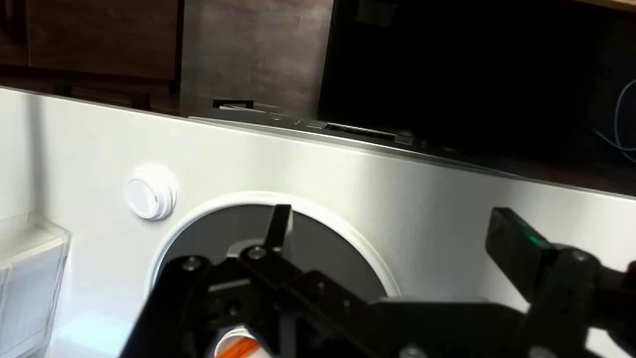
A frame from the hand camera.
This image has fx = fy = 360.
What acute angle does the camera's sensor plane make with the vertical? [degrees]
about 73°

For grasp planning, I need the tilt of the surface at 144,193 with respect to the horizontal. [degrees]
about 8°

